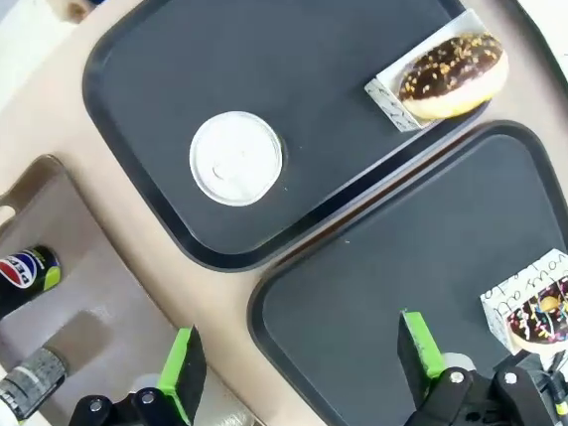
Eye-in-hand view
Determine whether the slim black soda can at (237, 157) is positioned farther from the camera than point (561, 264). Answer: No.
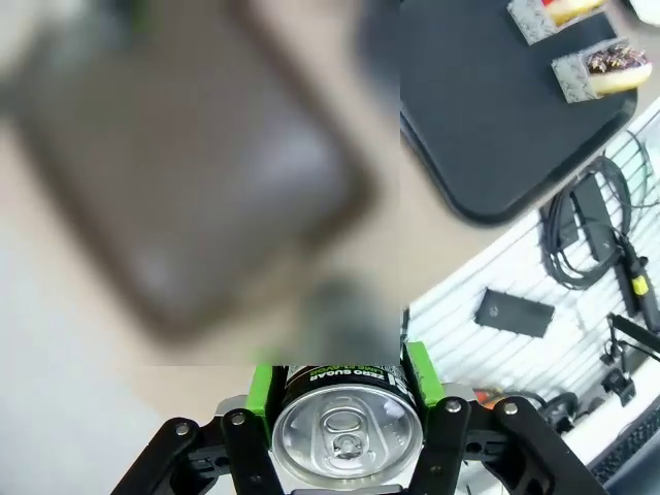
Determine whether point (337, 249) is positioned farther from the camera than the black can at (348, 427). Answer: Yes.
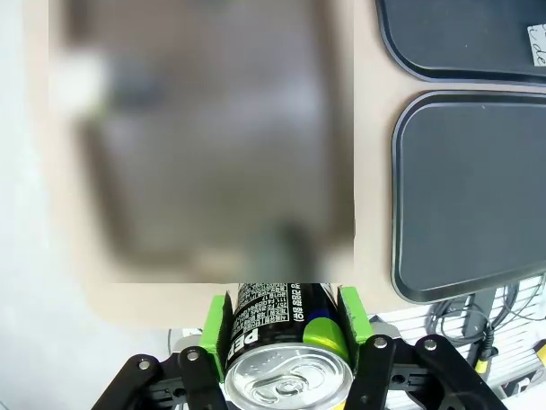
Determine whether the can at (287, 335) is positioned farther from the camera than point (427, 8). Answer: No.
